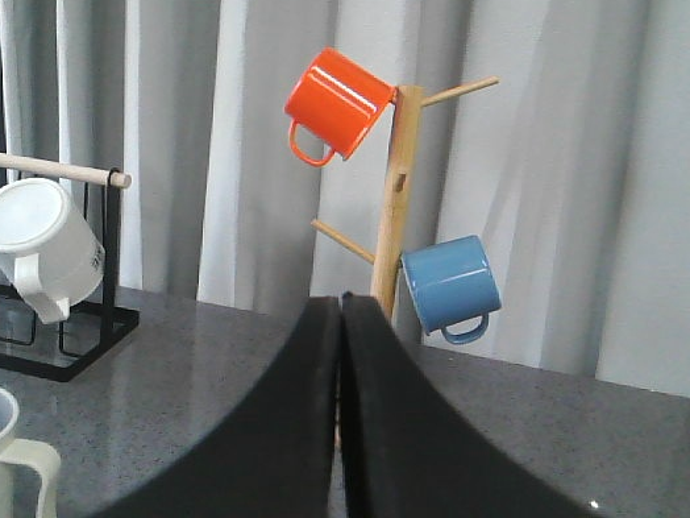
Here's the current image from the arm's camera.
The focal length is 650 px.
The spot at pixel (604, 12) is thirty-seven centimetres above the work surface.
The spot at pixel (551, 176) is twenty-one centimetres above the work surface.
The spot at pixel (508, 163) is twenty-one centimetres above the work surface.
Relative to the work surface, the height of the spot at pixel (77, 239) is twelve centimetres.
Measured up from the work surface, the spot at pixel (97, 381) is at zero centimetres.
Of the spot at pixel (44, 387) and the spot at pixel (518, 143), the spot at pixel (518, 143) is higher.
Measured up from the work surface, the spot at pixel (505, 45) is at thirty-three centimetres.
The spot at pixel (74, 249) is twelve centimetres above the work surface.
